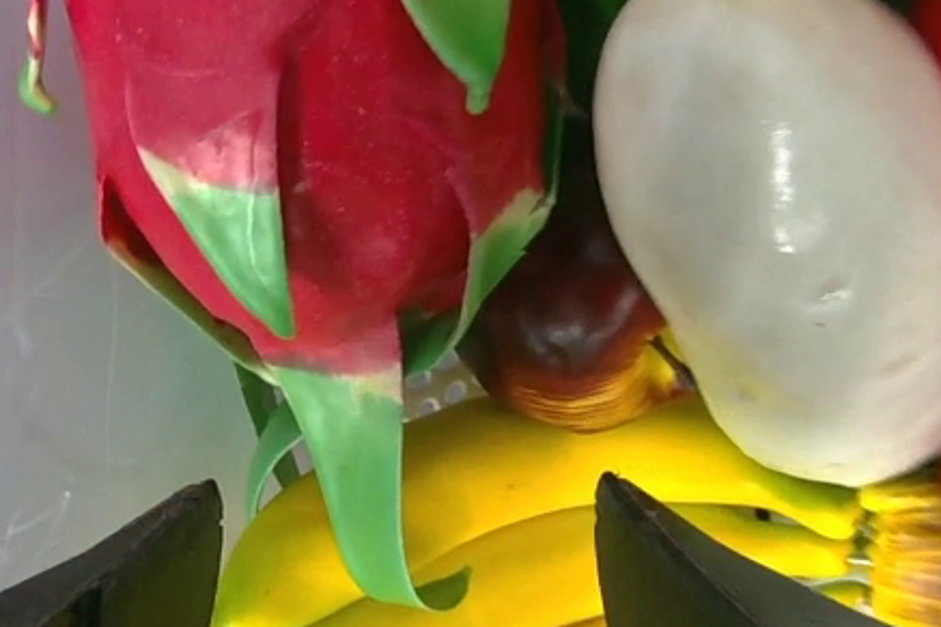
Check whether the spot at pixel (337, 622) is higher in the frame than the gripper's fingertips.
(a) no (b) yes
(a)
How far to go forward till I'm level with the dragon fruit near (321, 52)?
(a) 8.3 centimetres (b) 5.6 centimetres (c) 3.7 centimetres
(c)
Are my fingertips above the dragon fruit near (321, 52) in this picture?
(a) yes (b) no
(b)
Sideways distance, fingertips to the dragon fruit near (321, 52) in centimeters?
left by 1.2 centimetres
